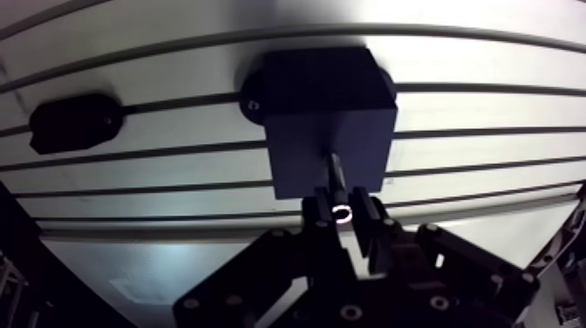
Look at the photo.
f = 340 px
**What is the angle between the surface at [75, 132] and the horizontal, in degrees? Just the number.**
18

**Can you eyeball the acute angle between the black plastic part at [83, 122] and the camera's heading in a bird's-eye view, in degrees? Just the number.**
89

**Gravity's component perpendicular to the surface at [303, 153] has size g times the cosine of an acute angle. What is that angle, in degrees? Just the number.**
4

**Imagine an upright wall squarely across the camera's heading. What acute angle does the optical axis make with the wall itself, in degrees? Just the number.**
45

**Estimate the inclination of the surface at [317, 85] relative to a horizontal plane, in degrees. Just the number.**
85

